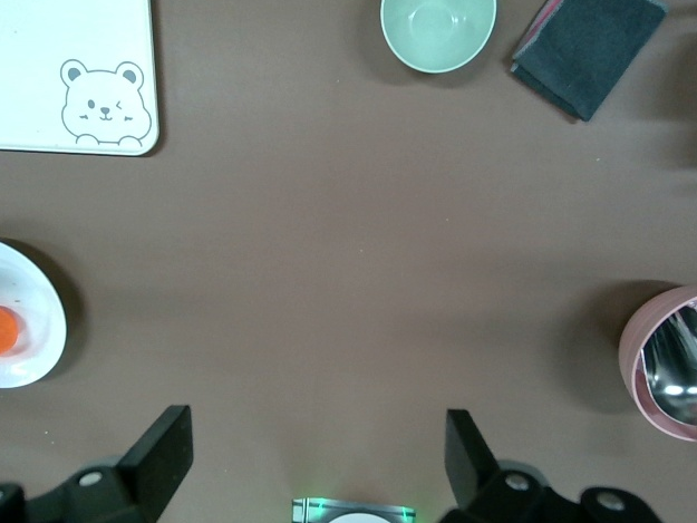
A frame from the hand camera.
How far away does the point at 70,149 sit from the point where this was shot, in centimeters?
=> 55.4 centimeters
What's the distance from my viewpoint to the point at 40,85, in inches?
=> 21.1 inches
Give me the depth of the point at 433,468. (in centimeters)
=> 64.6 centimeters
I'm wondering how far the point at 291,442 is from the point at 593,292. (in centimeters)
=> 47.8 centimeters
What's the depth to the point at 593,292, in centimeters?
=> 56.5 centimeters
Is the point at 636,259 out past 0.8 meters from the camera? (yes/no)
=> No
